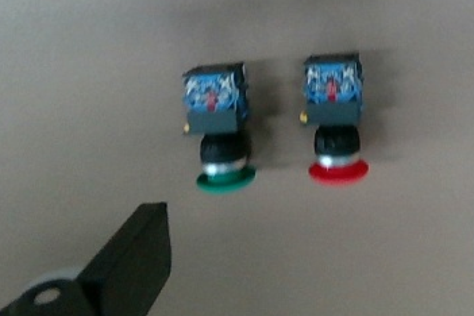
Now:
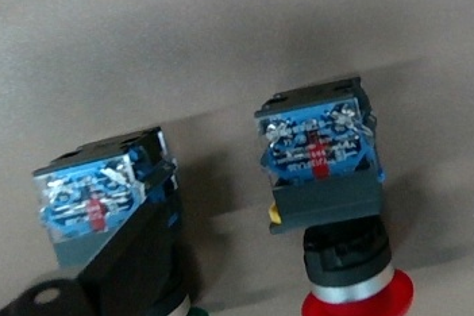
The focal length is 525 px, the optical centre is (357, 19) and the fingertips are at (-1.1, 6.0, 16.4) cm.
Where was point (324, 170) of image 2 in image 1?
[333, 98]
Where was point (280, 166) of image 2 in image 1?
[311, 93]
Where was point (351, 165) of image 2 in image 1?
[347, 97]
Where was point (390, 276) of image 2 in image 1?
[357, 159]
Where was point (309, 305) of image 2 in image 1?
[312, 167]
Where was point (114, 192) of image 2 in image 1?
[222, 91]
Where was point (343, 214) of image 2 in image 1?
[339, 121]
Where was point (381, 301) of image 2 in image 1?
[349, 170]
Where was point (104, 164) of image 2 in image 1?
[219, 76]
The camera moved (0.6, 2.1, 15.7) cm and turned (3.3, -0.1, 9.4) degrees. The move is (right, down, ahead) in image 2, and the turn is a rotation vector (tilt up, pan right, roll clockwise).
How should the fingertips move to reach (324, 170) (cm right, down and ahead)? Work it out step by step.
Same point in image 1: (333, 98)
Lens distortion: small
Corrected for the turn = (333, 98) rotated by (-3.3, 0.1, -9.4) degrees = (350, 132)
Parallax in y = 132 - 170 = -38 px
Pixels from centre = 132 - 19 = 113 px
Depth = (focal length * move down - pixels from centre * move ahead) / parallax = (525 * 2.1 - 113 * 15.7) / (-38) = (1102.5 - 1774.1) / (-38) = -671.6 / (-38) = 17.7 cm
Right of the camera = (x - centre x) * depth / focal length = (324 - 357) * 17.7 / 525 = -1.1 cm
Down from the camera = (y - centre y) * depth / focal length = (170 - 19) * 17.7 / 525 = 5.1 cm
Offset = (right, down, depth) - fingertips = (-1.1, 5.1, 17.7) - (-1.1, 6.0, 16.4) = (0.0, -0.9, 1.3) cm
Between the fingers? maybe
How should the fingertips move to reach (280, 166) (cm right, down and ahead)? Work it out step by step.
Same point in image 1: (311, 93)
Lens distortion: small
Corrected for the turn = (311, 93) rotated by (-3.3, 0.1, -9.4) degrees = (327, 131)
Parallax in x = 327 - 280 = 47 px
Pixels from centre = 327 - 357 = -30 px
Depth = (focal length * move right - pixels from centre * move ahead) / parallax = (525 * 0.6 - (-30) * 15.7) / 47 = (315 - (-471)) / 47 = 786 / 47 = 16.7 cm
Right of the camera = (x - centre x) * depth / focal length = (280 - 357) * 16.7 / 525 = -2.4 cm
Down from the camera = (y - centre y) * depth / focal length = (166 - 19) * 16.7 / 525 = 4.7 cm
Offset = (right, down, depth) - fingertips = (-2.4, 4.7, 16.7) - (-1.1, 6.0, 16.4) = (-1.3, -1.3, 0.3) cm
Between the fingers? maybe
